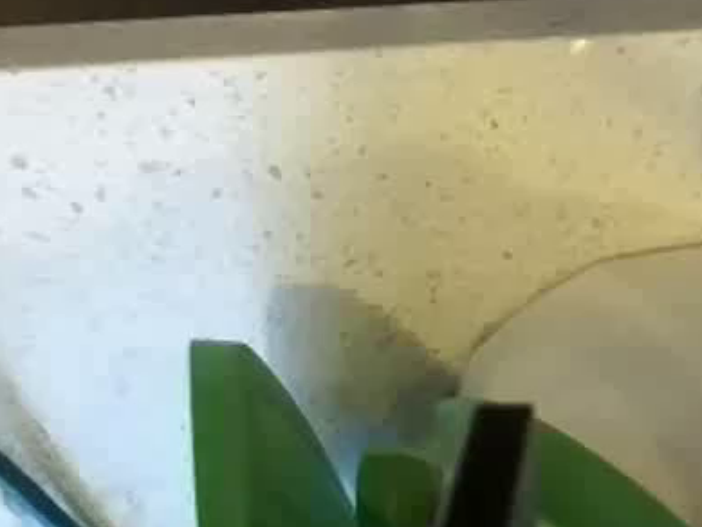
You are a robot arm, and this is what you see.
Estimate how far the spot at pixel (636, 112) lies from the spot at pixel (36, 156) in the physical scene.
17.8 cm
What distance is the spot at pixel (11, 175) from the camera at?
42.7 cm
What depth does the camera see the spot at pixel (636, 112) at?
39.3 cm
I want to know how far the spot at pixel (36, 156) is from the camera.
42.2 cm
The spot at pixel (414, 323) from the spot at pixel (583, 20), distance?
11.4 cm
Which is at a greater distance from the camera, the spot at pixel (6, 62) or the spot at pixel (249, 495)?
the spot at pixel (6, 62)
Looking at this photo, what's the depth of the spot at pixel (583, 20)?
39.2 cm
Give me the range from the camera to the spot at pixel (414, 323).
44.0 cm
